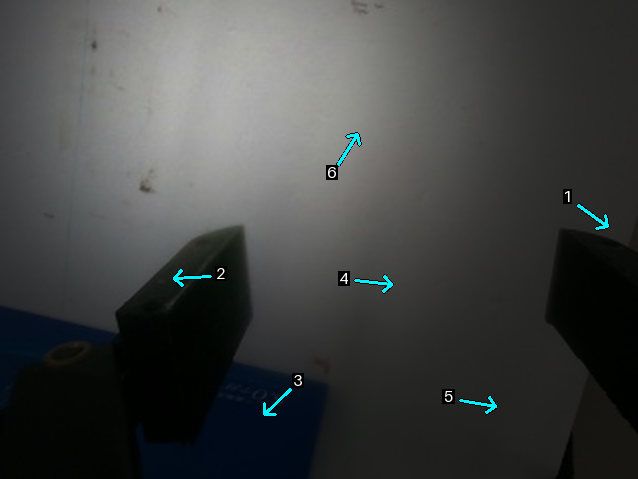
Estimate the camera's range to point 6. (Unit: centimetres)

Approximately 22.0 centimeters.

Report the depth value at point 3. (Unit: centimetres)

Approximately 20.1 centimeters.

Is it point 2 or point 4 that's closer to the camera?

Point 2.

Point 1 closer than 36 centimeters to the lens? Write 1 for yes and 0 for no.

1

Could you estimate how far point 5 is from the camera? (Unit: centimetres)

Approximately 23.2 centimeters.

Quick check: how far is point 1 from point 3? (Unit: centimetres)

Approximately 19.5 centimeters.

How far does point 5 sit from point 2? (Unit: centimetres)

Approximately 21.3 centimeters.

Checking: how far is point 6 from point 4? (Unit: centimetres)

Approximately 8.0 centimeters.

